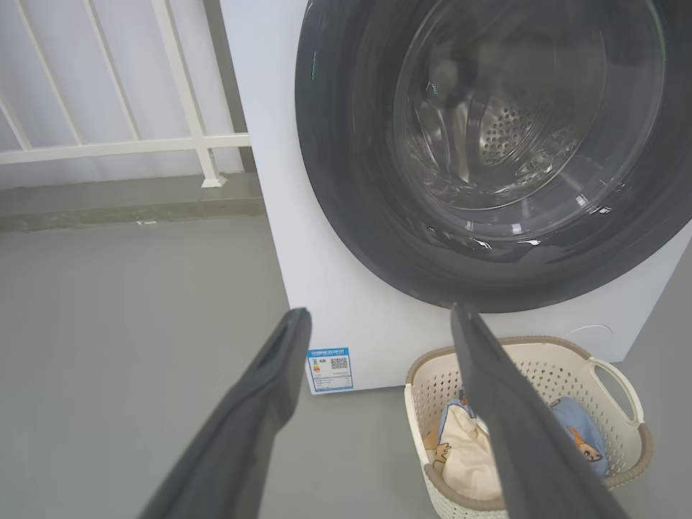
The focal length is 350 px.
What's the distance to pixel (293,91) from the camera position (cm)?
approx. 34.3 cm
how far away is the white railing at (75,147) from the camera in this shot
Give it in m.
approx. 1.114 m
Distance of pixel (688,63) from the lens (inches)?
approx. 11.8 in
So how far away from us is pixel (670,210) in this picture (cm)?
approx. 37.0 cm
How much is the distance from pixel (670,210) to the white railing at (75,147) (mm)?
approx. 1403 mm
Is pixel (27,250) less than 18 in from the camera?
no
